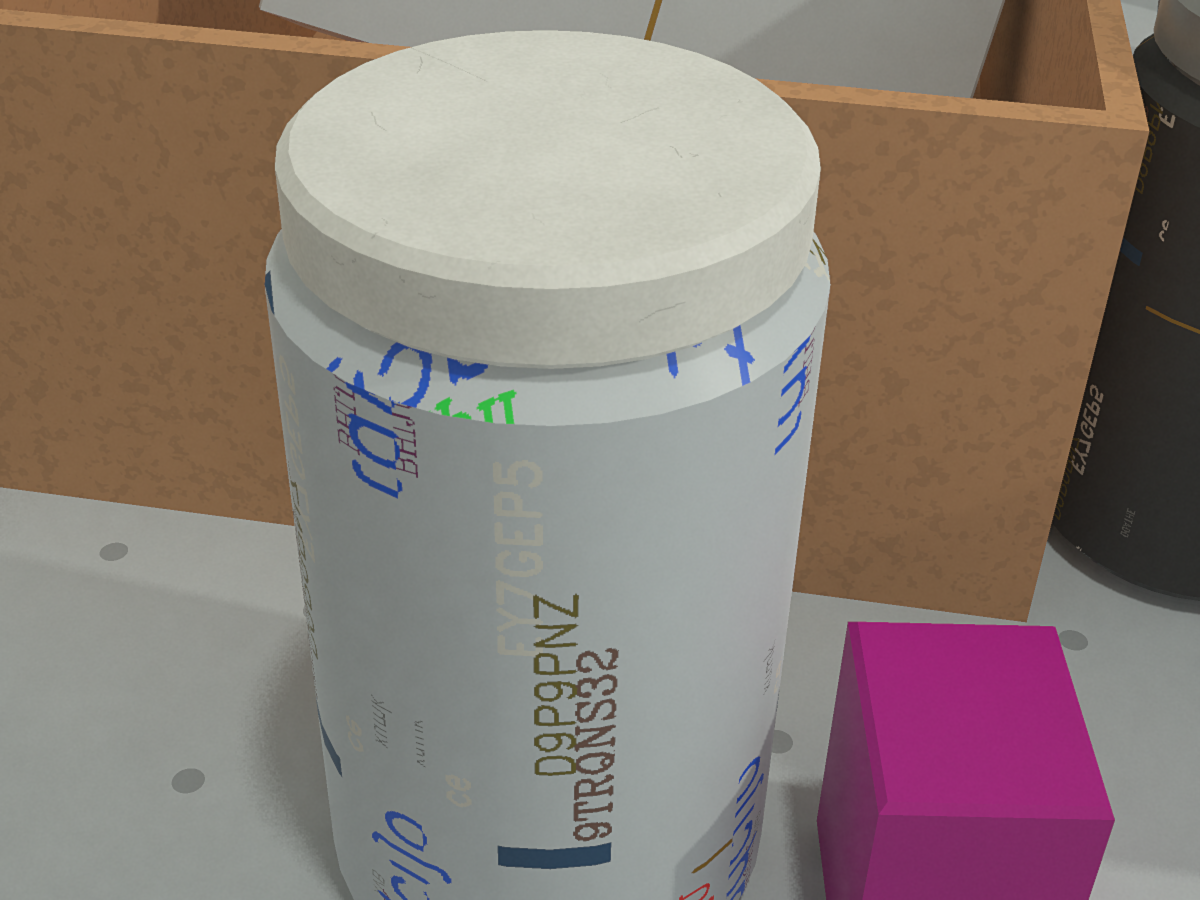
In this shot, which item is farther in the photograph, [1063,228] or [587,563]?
[1063,228]

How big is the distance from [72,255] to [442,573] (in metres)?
0.165

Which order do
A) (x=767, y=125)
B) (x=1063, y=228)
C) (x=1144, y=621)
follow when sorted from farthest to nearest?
(x=1144, y=621) > (x=1063, y=228) > (x=767, y=125)

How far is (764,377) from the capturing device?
211mm

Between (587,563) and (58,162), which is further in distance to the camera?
(58,162)

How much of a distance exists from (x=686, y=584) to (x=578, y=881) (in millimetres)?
62

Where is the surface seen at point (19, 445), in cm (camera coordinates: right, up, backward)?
(-13.7, 0.1, -37.9)

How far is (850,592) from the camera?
1.187ft

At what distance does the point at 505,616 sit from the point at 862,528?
14.8cm

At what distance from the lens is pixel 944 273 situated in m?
0.309

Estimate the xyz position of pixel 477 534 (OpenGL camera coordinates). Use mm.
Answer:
(-16, -11, -212)

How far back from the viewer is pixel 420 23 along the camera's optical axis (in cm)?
43.9

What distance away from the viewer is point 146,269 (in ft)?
1.122

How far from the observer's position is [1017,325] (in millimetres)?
313

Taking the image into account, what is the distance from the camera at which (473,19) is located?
43.9 cm

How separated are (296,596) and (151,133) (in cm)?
10.6

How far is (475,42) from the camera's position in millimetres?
244

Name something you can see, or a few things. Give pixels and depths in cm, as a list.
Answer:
- block (959, 768): 25.0 cm
